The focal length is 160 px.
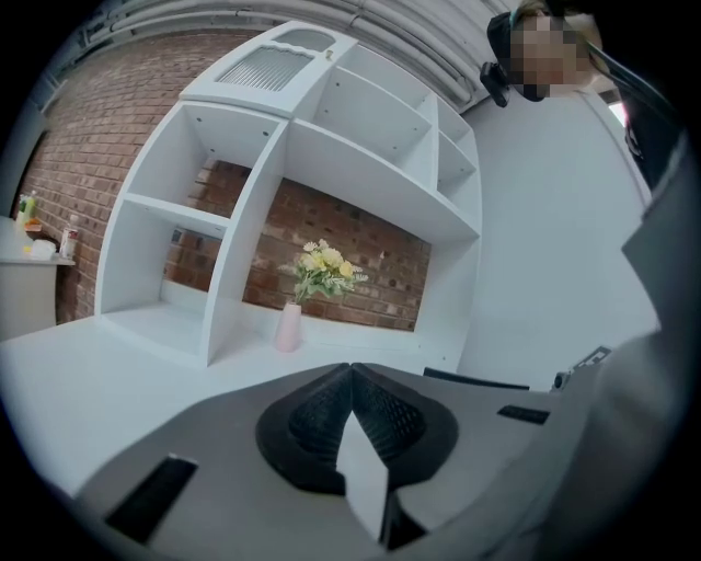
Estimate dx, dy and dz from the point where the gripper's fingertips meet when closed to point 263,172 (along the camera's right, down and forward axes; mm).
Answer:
(-169, -253, 149)

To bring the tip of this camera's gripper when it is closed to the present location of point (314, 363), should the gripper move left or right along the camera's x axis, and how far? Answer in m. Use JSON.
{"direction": "left", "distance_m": 0.091}

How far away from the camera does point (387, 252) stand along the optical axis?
720 mm

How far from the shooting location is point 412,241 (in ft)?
2.56

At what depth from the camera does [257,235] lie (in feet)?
1.34

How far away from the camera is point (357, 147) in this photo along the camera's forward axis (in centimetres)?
31.1

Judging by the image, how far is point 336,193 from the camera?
517 mm

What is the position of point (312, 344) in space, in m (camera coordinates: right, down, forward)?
(-0.113, 0.206, 0.484)

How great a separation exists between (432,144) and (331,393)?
0.67 meters

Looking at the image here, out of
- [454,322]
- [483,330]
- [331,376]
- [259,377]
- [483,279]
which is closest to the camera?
[331,376]

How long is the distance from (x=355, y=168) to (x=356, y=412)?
1.532ft

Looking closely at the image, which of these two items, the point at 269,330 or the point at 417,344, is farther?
the point at 417,344

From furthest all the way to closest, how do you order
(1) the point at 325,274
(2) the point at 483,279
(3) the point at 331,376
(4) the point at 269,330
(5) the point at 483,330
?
1. (2) the point at 483,279
2. (5) the point at 483,330
3. (4) the point at 269,330
4. (1) the point at 325,274
5. (3) the point at 331,376

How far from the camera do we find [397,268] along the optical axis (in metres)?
0.74

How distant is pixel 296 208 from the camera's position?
0.56 meters

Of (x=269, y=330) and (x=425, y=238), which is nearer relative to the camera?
(x=269, y=330)

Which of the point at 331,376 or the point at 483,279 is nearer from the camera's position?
the point at 331,376

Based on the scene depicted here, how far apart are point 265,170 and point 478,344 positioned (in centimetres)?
102.5

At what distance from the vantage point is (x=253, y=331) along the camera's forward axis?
1.418 ft

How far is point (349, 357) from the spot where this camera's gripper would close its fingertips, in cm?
39.1

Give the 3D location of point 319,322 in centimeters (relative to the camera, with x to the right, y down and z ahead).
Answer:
(-9.7, 14.3, 51.5)

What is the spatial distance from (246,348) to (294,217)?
1.463 feet

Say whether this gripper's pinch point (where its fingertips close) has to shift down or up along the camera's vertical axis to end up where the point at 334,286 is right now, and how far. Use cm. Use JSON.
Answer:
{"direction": "up", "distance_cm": 3.3}

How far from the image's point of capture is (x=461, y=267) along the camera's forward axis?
0.56 metres

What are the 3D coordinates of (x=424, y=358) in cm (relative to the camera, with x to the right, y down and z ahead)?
(30.0, 32.3, 58.8)

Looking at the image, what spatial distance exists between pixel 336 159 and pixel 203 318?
54.6 centimetres

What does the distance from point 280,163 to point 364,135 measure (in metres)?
0.41
